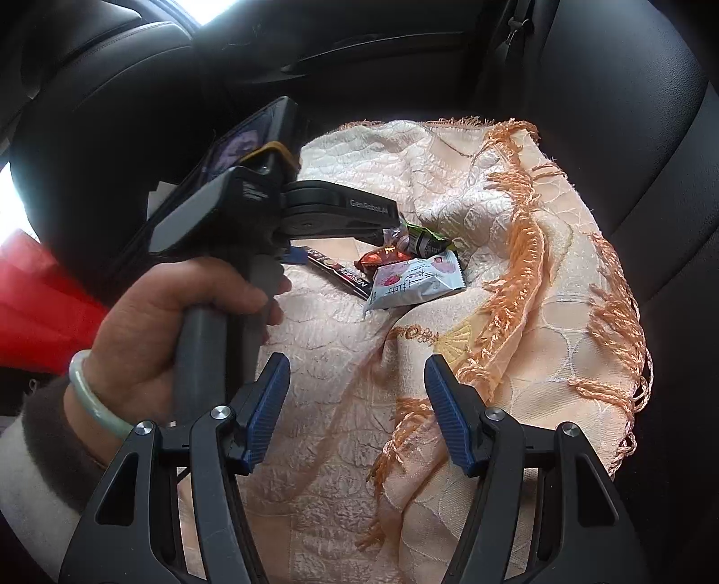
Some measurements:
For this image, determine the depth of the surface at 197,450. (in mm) The depth is 57 millimetres.
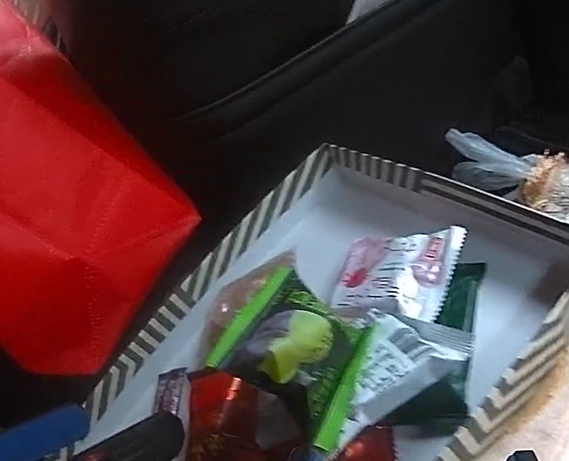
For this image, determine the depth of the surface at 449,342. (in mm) The depth is 202 millimetres.
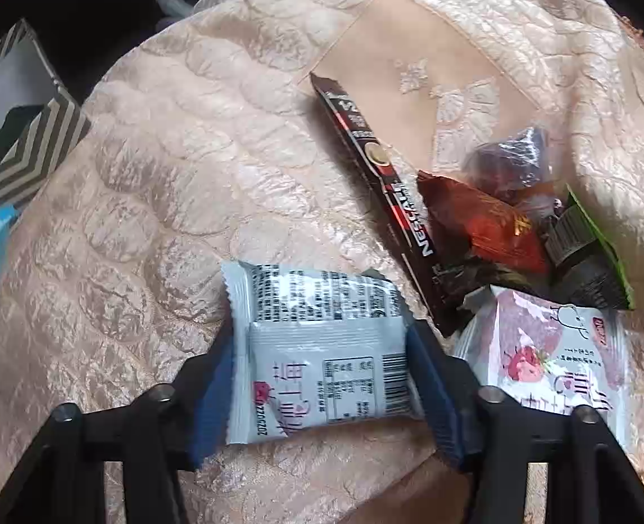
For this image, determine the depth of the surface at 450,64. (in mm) The depth is 176 millimetres.
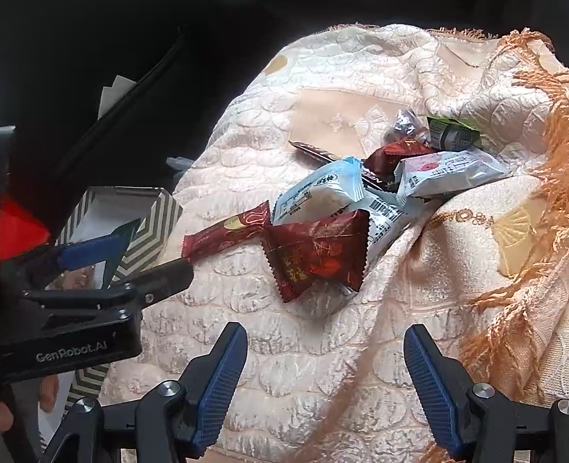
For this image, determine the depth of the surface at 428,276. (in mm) The depth is 179 millimetres.
